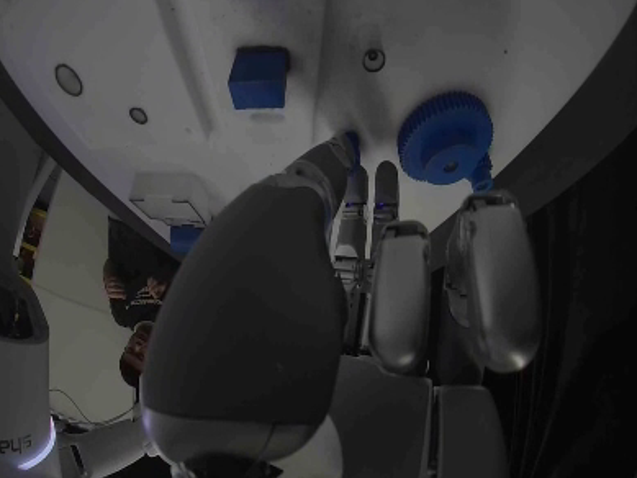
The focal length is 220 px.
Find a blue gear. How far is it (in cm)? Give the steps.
Location: (442, 138)
Edge pixels: (445, 92), (445, 184)
Apparent span = 184 - 92 = 92 px
Real span ≈ 4.7 cm
Depth = focal length · real span / apparent span = 220 · 4.7 / 92 = 11.2 cm
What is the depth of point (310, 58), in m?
0.09
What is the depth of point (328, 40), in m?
0.09
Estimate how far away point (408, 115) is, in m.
0.12
